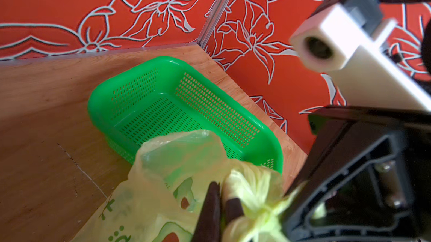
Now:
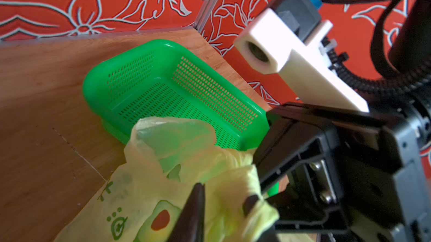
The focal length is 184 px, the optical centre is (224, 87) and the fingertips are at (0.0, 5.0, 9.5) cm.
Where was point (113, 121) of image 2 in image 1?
[115, 137]
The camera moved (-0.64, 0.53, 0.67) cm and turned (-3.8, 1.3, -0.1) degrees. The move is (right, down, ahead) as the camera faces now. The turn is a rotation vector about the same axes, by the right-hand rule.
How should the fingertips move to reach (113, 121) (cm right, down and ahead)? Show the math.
Match in image 1: (115, 137)
Lens distortion: small
Without the rotation = (115, 137) rotated by (3.8, -1.3, 0.1) degrees = (111, 125)
Disparity in y = 125 - 121 = 4 px, too small to triangulate
Depth: about 26.4 cm
Right of the camera: about -16.0 cm
Down from the camera: about 4.6 cm
From the fingertips = (right, down, depth) - fingertips = (-16.0, 4.6, 26.4) - (0.0, 5.0, 9.5) = (-16.0, -0.4, 16.9) cm
Between the fingers? no
